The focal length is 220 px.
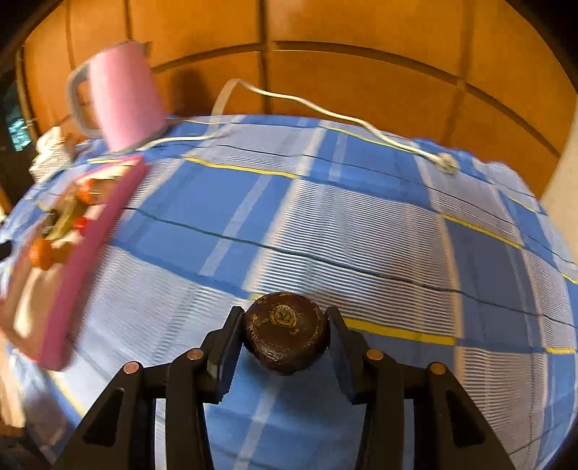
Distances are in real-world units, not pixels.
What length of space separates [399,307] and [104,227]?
11.65 inches

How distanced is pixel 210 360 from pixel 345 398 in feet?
0.29

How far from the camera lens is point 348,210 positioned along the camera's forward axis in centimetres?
21.3

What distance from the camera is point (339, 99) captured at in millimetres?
345

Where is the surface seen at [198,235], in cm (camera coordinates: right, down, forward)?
(-7.9, -1.6, 19.2)

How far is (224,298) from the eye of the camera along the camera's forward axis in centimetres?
15.4

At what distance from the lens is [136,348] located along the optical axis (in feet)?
0.40

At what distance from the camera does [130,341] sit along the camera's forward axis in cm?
12.6

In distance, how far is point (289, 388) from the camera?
0.377 ft

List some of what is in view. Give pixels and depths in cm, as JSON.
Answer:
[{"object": "blue checked cloth", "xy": [325, 224], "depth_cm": 20.1}]

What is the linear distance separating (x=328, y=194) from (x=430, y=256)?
4.84 inches

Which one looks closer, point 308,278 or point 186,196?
point 308,278

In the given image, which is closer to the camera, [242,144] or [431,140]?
[242,144]

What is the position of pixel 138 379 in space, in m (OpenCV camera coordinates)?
(-0.052, 0.045, 0.057)

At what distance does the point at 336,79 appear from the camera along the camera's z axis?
1.028 ft

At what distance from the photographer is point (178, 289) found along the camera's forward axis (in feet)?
0.52

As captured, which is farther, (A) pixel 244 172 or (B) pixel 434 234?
(A) pixel 244 172

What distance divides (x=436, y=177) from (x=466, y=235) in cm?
11.8
